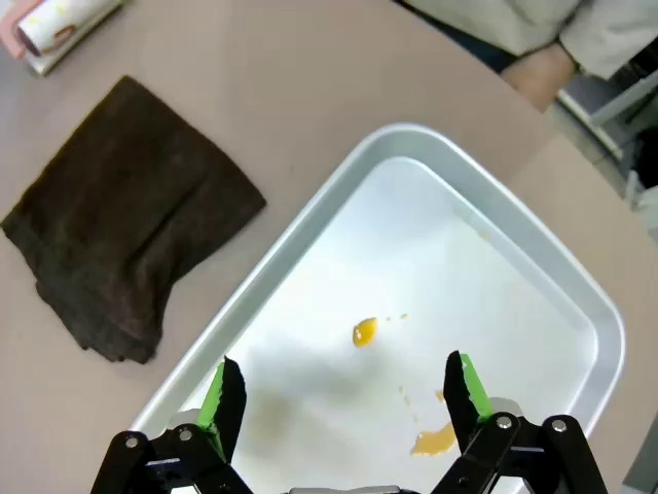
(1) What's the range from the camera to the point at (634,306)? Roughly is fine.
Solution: Roughly 293 mm from the viewpoint.
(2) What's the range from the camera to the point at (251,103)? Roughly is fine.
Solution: Roughly 271 mm from the viewpoint.
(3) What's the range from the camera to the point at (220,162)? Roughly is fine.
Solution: Roughly 251 mm from the viewpoint.
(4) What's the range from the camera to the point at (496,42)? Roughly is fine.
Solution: Roughly 371 mm from the viewpoint.
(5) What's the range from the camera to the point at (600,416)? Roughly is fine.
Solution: Roughly 267 mm from the viewpoint.
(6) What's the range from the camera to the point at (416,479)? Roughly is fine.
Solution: Roughly 237 mm from the viewpoint.
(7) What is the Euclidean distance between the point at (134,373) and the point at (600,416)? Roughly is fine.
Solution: About 402 mm, straight-line.
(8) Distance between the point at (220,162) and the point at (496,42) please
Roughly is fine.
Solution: The distance is about 356 mm.
